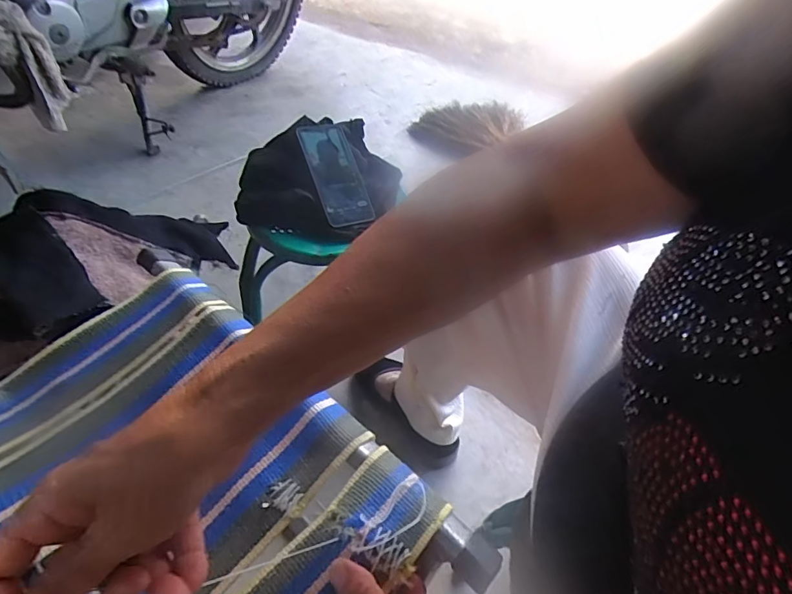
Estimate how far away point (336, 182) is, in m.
0.728
